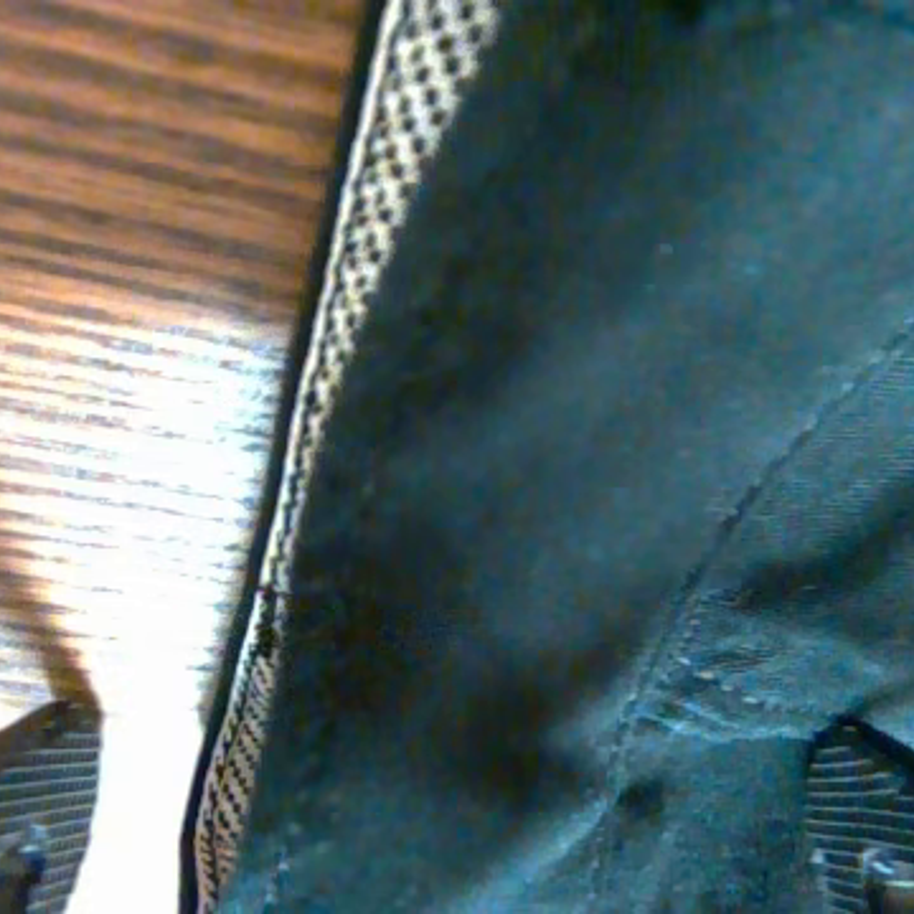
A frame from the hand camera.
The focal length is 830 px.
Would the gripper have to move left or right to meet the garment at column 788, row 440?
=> right
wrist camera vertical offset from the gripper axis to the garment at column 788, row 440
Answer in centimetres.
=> 4.0 cm up
